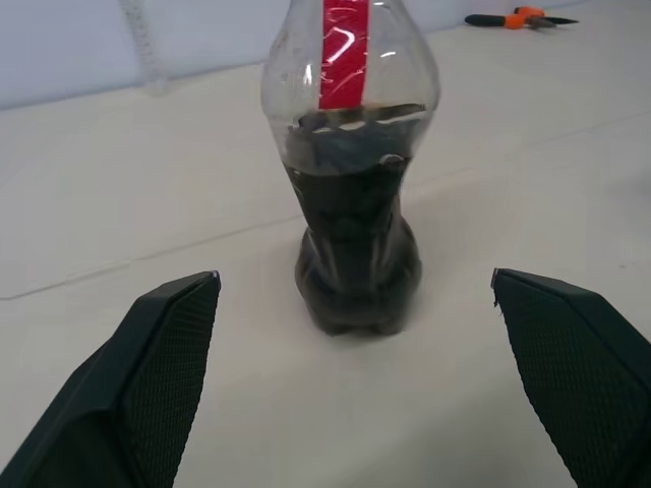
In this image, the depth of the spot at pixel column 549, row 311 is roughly 79 millimeters.
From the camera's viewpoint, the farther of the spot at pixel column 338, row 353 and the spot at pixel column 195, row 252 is the spot at pixel column 195, row 252.
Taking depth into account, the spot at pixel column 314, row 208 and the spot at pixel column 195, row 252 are 126 millimeters apart.
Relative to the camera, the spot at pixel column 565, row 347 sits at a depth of 74 millimeters.
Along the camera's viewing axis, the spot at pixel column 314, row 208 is 140 millimeters out.
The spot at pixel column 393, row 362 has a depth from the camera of 172 millimeters.
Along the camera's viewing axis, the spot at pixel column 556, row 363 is 76 millimeters out.
